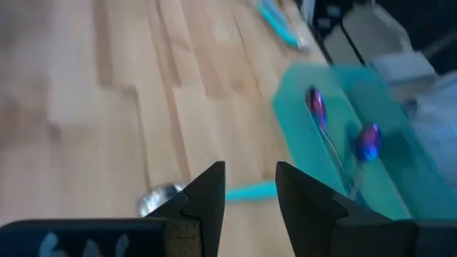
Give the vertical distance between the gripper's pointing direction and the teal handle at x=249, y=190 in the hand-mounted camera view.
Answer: 101mm down
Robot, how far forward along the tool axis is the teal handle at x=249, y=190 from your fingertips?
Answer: 131mm
